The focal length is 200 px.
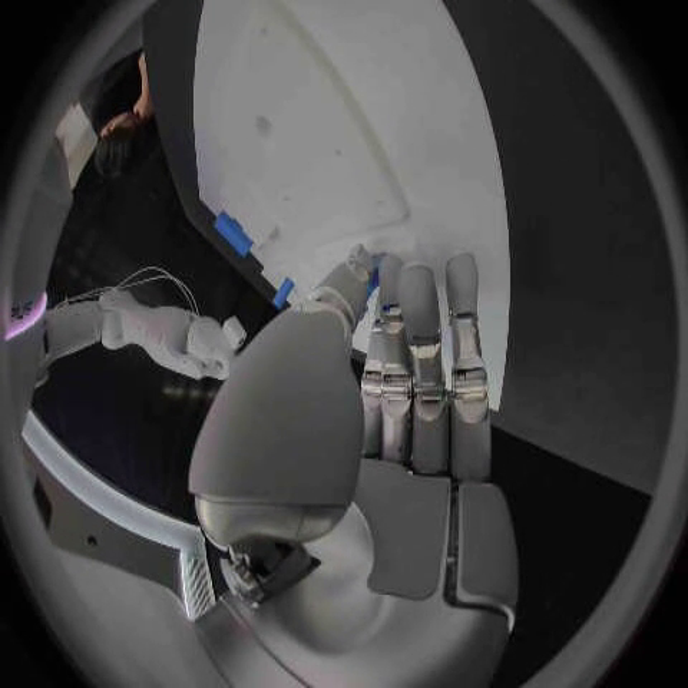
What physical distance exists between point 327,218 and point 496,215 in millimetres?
107

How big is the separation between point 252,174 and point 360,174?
11.1 centimetres

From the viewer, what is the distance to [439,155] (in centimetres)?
6.3

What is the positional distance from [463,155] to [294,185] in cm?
10.8

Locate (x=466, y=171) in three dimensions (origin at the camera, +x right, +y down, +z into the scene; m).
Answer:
(0.051, -0.060, 0.061)

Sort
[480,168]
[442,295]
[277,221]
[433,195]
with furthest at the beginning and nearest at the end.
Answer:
[277,221] → [442,295] → [433,195] → [480,168]

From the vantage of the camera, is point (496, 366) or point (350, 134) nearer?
point (350, 134)

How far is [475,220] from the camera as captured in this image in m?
0.07

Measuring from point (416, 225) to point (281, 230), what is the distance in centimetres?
14.7

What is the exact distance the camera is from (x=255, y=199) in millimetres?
165

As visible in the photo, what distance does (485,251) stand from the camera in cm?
8.4

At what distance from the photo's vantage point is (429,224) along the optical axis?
3.72 inches

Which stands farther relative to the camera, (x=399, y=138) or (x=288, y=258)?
(x=288, y=258)

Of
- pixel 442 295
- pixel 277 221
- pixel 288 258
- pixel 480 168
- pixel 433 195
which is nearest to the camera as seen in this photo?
pixel 480 168

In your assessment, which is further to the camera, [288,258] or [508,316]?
[288,258]

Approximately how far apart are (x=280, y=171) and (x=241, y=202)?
8.3 cm

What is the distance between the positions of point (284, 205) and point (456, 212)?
13.5 centimetres

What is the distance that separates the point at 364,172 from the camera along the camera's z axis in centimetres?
8.3

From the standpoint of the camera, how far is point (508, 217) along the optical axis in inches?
2.53

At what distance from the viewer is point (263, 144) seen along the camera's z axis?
97 millimetres

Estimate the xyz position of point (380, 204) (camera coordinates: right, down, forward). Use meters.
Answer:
(0.018, -0.061, 0.094)

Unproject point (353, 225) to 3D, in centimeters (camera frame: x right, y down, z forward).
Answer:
(0.4, -6.3, 11.9)

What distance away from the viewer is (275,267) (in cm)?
28.9
